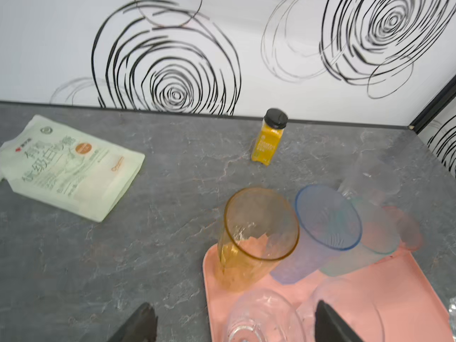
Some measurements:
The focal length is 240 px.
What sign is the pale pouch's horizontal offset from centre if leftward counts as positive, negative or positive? positive
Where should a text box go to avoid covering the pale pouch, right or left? right
